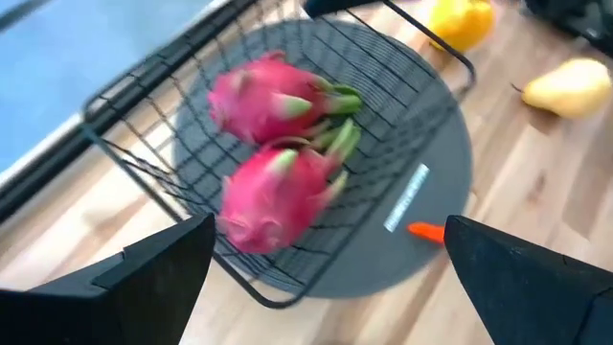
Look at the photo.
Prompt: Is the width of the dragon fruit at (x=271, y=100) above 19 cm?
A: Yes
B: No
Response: B: No

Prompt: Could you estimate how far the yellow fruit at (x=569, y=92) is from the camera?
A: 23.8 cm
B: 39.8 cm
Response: B: 39.8 cm

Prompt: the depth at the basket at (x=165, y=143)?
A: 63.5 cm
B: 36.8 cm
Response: B: 36.8 cm

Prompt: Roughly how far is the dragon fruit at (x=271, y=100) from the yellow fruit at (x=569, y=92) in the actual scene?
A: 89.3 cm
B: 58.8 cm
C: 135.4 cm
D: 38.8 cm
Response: D: 38.8 cm

